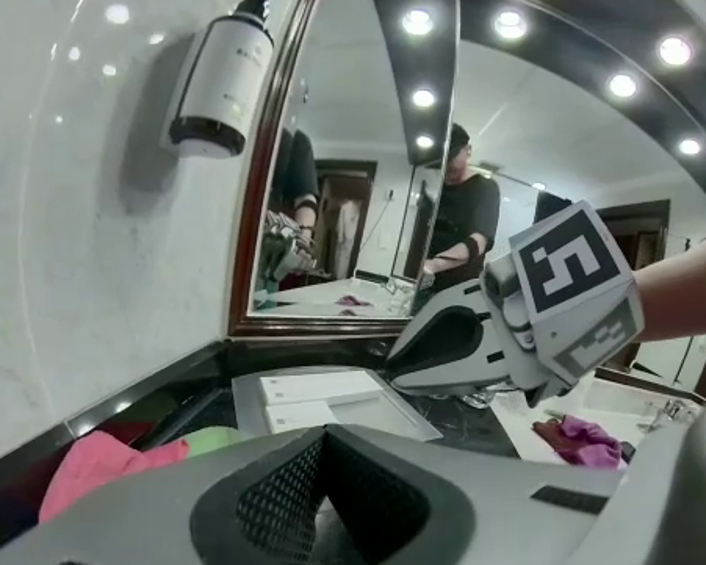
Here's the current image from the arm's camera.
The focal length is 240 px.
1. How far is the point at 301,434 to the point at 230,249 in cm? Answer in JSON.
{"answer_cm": 27.6}
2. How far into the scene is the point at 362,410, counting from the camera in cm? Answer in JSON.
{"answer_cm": 31.4}
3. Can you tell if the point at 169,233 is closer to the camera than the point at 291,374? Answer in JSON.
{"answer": true}
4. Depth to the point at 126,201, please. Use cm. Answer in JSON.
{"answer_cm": 13.1}
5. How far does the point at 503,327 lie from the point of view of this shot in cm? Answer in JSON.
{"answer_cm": 15.7}
